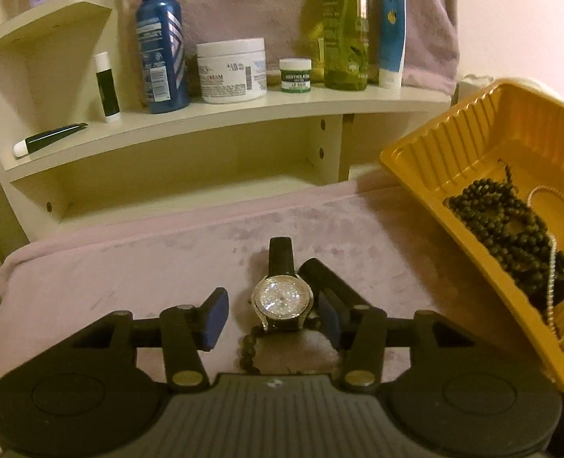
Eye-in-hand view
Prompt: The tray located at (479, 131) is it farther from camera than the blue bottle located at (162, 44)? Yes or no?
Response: Yes.

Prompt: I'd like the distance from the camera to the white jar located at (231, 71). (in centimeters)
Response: 21.8 centimeters.

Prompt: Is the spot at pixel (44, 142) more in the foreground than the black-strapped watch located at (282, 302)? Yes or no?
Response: No.

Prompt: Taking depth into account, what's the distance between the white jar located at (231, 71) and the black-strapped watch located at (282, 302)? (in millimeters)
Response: 186 millimeters.

